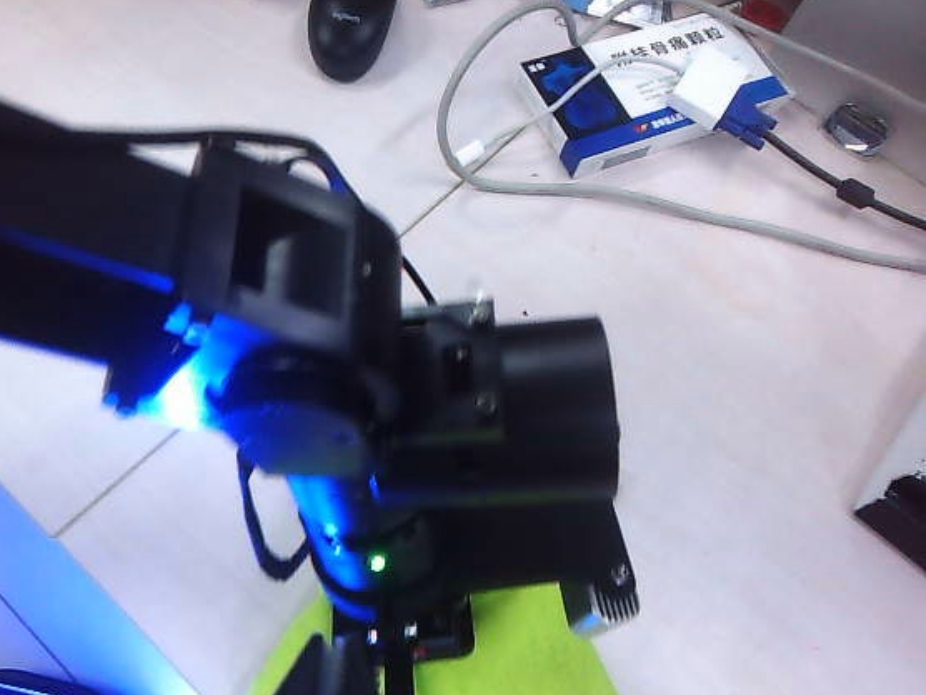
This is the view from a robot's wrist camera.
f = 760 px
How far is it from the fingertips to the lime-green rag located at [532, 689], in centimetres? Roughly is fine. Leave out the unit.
33

